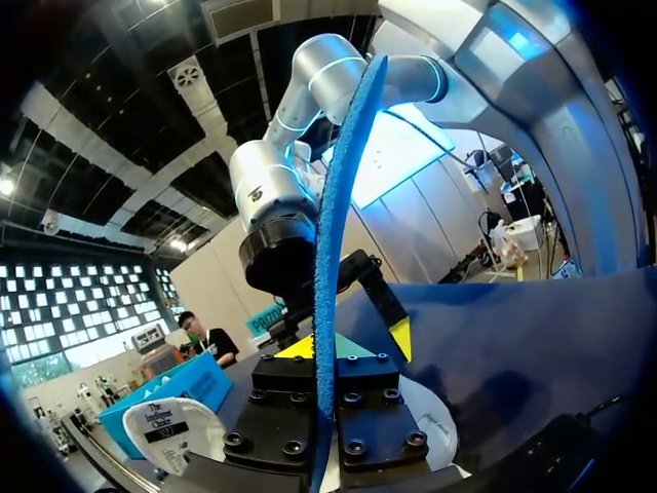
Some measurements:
> closest to cam between the insole at pixel x=331, y=248 and the spot at x=147, y=199? Reply in plain English.
Comparing how far the insole at pixel x=331, y=248 and the spot at x=147, y=199 are from the camera, the nearer is the insole at pixel x=331, y=248.
> the depth at the spot at x=452, y=263? Reply in plain English.
From the lens, the spot at x=452, y=263 is about 7.2 feet away.
> How far is the spot at x=419, y=250 from where the picture was taken? Reply in plain English.
In this image, the depth of the spot at x=419, y=250 is roughly 7.1 feet.
> how far away is the insole at pixel x=331, y=248 from the spot at x=419, y=250
Reply in plain English.
The estimated distance from the insole at pixel x=331, y=248 to the spot at x=419, y=250 is 7.6 feet.
> Estimate how far from the lens the spot at x=202, y=214 is. Reply in plain English.
Judging by eye, the spot at x=202, y=214 is 20.1 feet from the camera.
> The spot at x=467, y=218 — depth? Reply in plain English.
The distance from the camera to the spot at x=467, y=218 is 7.3 feet.
